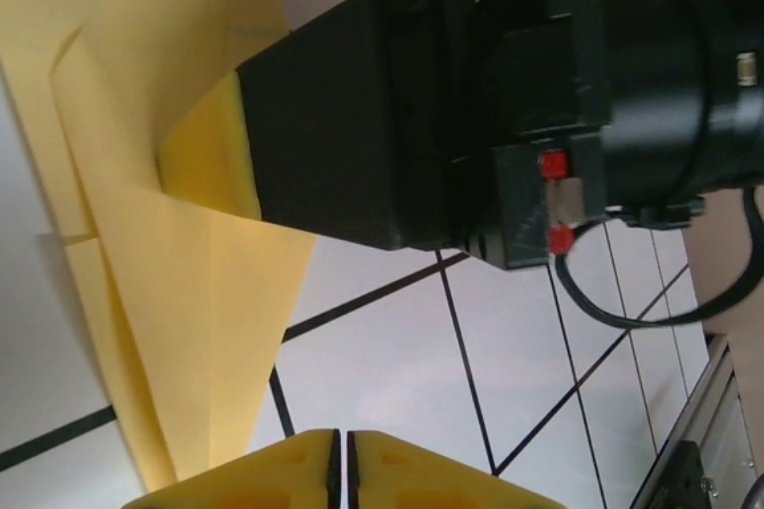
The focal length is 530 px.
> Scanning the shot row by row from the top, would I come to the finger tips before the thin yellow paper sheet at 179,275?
No
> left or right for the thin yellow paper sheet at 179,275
Left
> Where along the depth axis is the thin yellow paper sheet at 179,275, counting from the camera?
14.9 centimeters
